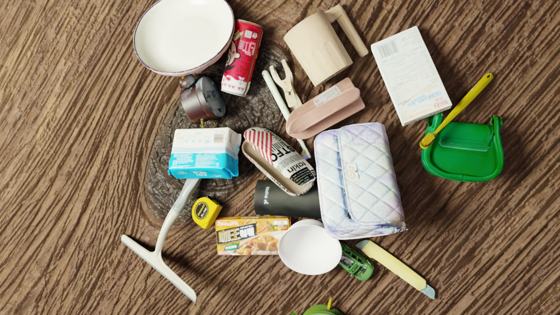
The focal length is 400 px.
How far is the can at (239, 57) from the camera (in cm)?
75.1
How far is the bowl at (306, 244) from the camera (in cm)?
76.4
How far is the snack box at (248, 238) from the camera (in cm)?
81.1
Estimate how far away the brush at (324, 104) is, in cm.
72.0
